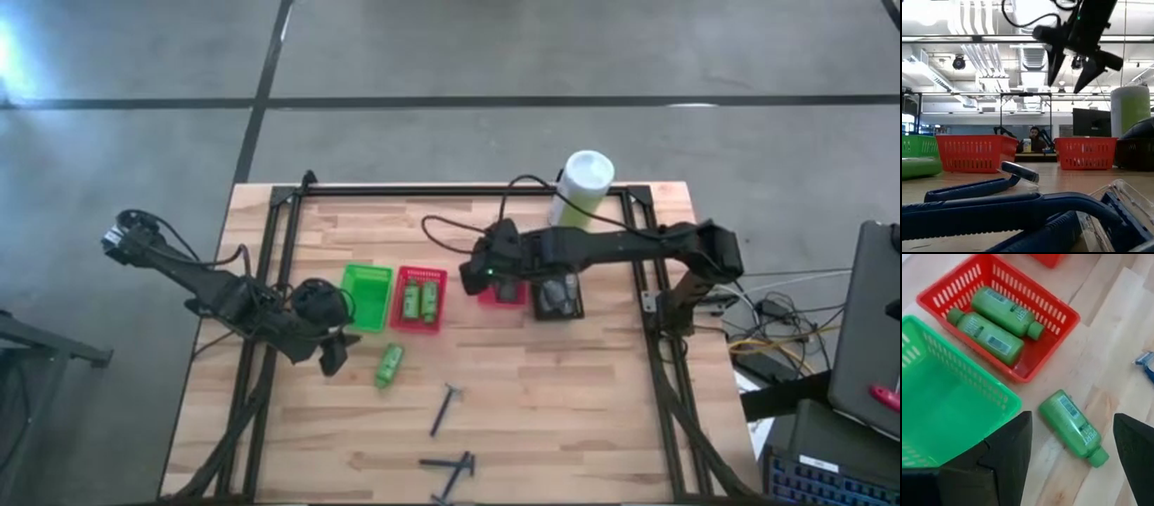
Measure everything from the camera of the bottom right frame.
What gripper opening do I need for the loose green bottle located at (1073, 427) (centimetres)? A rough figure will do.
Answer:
4 centimetres
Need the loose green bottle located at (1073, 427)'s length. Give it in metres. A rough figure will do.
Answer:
0.10 metres
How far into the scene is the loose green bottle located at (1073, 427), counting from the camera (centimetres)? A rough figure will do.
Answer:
26 centimetres
